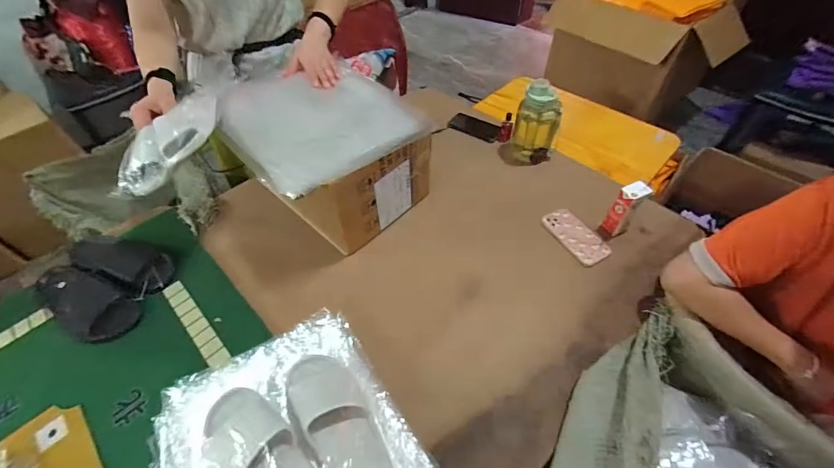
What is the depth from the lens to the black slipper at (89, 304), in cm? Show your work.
Edge pixels: (41, 276), (127, 332)
Real size across the view: about 21.7 cm
Size in the image = sqrt((127 - 41)^2 + (332 - 276)^2) = 103 px
Focal length: about 370 px
Distance from the camera = focal length * real size / size in the image = 370 * 21.7 / 103 = 78.0 cm
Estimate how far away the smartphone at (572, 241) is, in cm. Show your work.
Edge pixels: (551, 212), (601, 261)
Real size across the view: about 16.4 cm
Size in the image = sqrt((601 - 551)^2 + (261 - 212)^2) = 70 px
Distance from the camera = focal length * real size / size in the image = 370 * 16.4 / 70 = 86.7 cm
